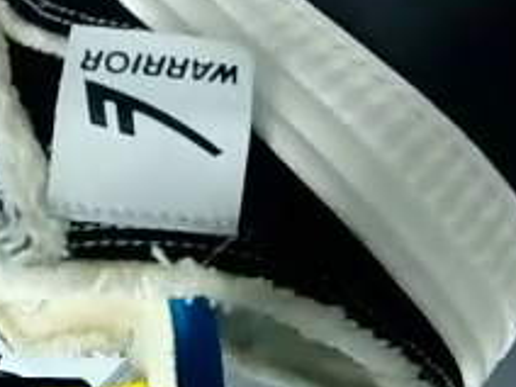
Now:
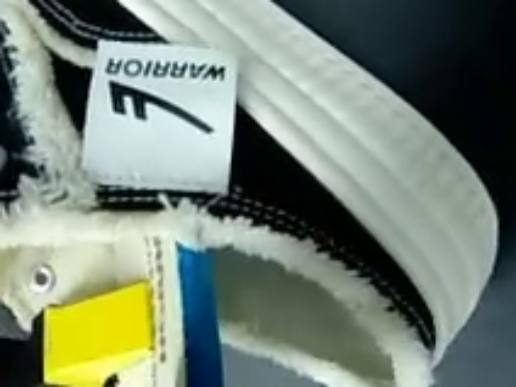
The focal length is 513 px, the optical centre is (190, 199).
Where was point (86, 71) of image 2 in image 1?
[55, 64]
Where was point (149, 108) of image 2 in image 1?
[138, 119]
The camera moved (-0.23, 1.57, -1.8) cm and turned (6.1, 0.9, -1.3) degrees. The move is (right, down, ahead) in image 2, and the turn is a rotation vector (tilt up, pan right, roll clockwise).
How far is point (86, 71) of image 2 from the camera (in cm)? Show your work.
Same point in image 1: (55, 64)
Lens distortion: too large to triangulate
Depth by eye ≈ 13.7 cm
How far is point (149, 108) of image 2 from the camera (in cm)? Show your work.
Same point in image 1: (138, 119)
Lens distortion: small
With the camera's turn undone = (138, 119) rotated by (-6.1, -0.9, 1.3) degrees = (132, 173)
Shift in y = 173 - 108 = 65 px
Pixels from centre = 173 - 199 = -26 px
Depth = (focal length * move down - pixels from centre * move ahead) / shift = (513 * 1.57 - (-26) * (-1.8)) / 65 = (805.41 - 46.8) / 65 = 758.61 / 65 = 11.7 cm
